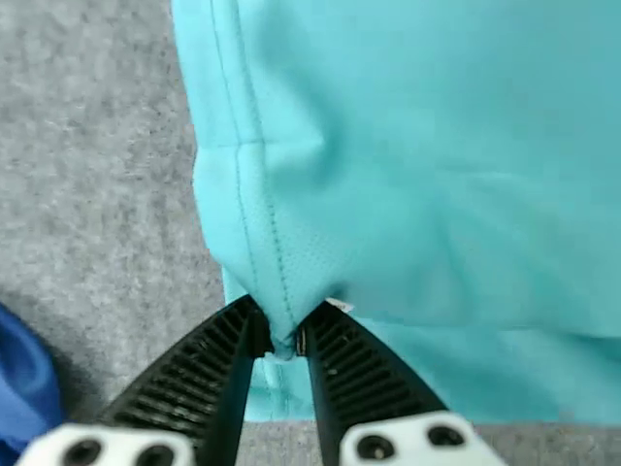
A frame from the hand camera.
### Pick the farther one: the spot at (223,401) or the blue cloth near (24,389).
The blue cloth near (24,389).

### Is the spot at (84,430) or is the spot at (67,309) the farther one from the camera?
The spot at (67,309).

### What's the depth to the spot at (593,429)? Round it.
0.18 meters.

